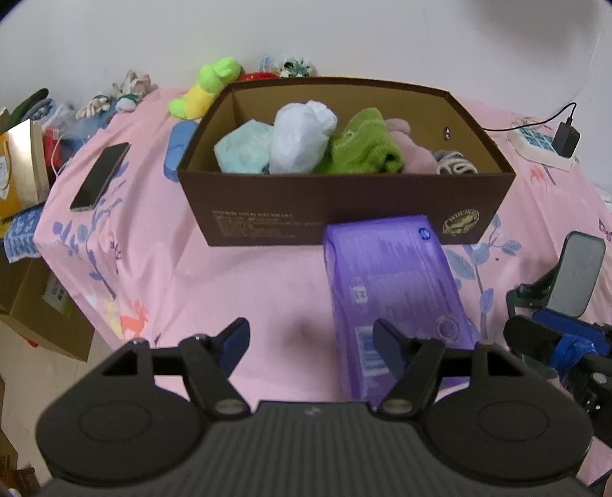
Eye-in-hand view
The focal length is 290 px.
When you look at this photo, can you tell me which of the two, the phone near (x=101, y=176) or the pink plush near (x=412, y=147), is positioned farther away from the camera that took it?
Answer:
phone
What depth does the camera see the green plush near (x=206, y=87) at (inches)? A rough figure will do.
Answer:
18
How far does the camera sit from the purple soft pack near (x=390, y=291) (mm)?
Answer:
209
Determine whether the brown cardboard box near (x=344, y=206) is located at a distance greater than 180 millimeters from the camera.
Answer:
yep
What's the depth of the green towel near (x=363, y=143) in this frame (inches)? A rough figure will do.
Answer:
9
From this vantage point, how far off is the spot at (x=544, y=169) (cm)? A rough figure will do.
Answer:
42
